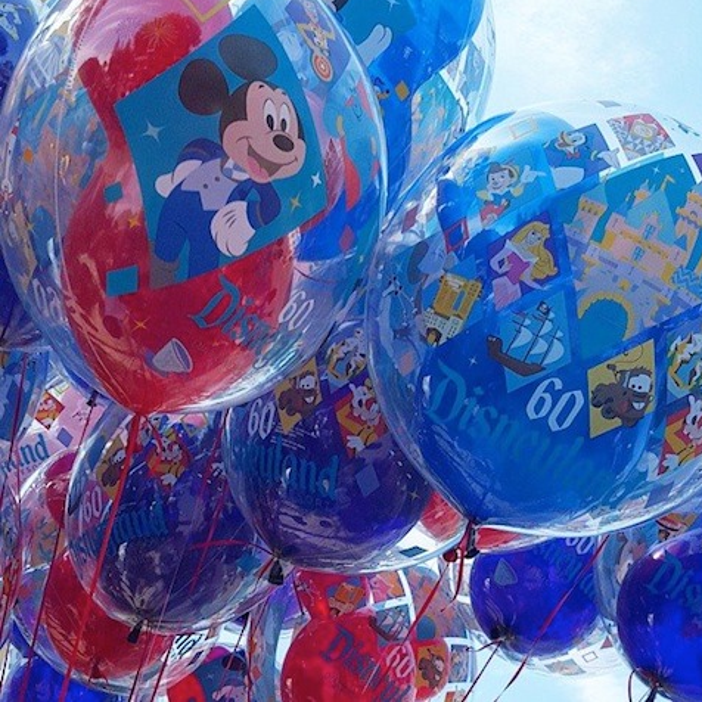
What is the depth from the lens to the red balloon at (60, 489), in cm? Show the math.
Edges: (71, 450), (57, 525)
True span parallel to the image plane ~ 22.0 cm
Span in the image = sqrt((71 - 57)**2 + (525 - 450)**2) = 76 px
Focal length ~ 1270 px
Distance = focal length * true span / span in the image = 1270 * 22.0 / 76 = 367.6 cm
